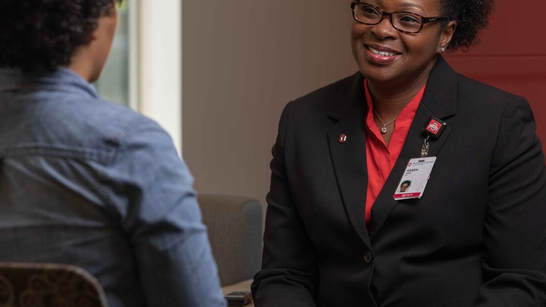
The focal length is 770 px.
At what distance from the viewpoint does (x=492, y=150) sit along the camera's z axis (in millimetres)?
1984

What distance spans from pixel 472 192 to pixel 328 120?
0.46m

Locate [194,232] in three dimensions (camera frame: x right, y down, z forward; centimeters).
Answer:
(-11, 11, 108)

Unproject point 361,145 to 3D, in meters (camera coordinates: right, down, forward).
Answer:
(0.24, -0.02, 2.09)

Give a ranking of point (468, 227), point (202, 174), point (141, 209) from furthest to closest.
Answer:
point (202, 174) → point (468, 227) → point (141, 209)

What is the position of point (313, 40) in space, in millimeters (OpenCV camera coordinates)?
(227, -639, 4355)

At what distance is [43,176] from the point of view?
3.47ft

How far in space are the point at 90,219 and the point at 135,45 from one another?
11.7 feet

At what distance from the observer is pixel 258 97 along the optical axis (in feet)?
14.0

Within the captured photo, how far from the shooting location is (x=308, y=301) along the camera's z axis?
6.75 ft

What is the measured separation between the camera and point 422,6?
2.06m

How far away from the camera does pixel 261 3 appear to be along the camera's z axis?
167 inches

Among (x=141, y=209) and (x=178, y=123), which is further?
(x=178, y=123)

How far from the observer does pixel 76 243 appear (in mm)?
1050

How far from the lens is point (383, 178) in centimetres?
205

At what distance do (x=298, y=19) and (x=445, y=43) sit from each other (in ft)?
7.17

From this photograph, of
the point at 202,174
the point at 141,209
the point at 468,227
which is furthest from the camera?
the point at 202,174

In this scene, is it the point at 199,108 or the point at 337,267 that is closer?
the point at 337,267

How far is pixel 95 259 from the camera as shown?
106 cm

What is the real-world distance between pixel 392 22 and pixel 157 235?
1.20 meters

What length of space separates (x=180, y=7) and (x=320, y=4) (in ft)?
2.64

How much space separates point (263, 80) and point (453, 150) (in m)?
2.36

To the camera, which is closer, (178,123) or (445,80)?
(445,80)
